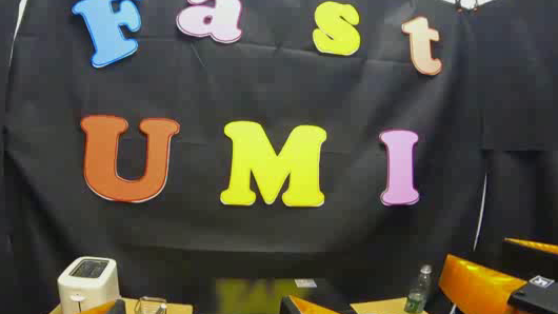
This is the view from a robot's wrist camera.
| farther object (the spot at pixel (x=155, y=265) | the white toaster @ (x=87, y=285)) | spot at pixel (x=155, y=265) |
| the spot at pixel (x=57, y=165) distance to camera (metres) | 0.801 |
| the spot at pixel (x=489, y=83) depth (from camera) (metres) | 1.058 |
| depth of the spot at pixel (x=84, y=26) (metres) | 0.860 |
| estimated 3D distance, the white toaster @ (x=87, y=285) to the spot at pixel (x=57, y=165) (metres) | 0.427 |
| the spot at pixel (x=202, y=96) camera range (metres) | 0.958 |
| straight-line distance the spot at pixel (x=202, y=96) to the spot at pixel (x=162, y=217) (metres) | 0.420 |
